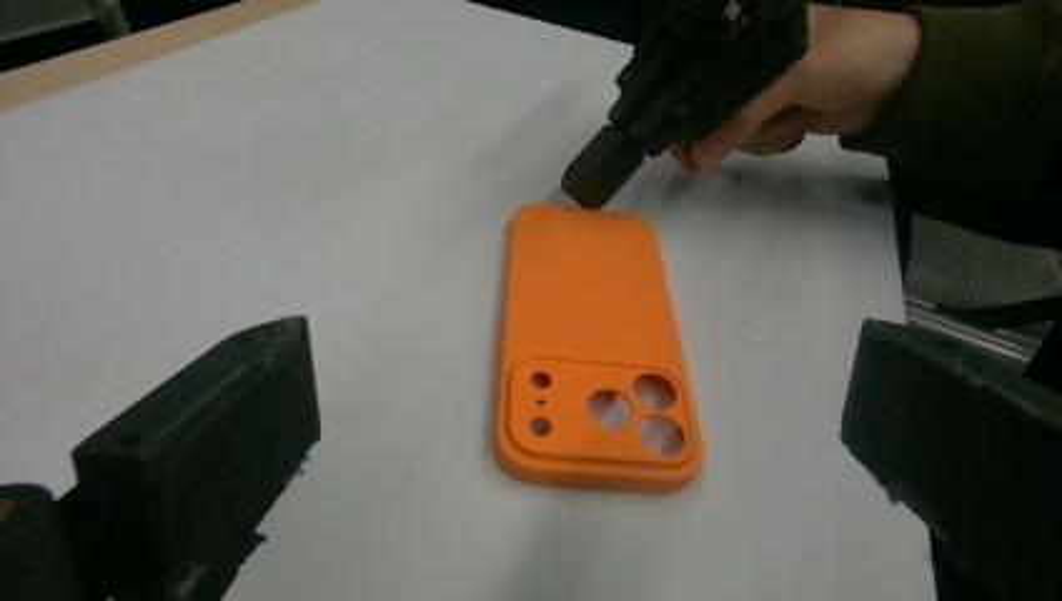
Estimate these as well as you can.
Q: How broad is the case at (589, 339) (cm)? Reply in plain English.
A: Looks like 7.5 cm.
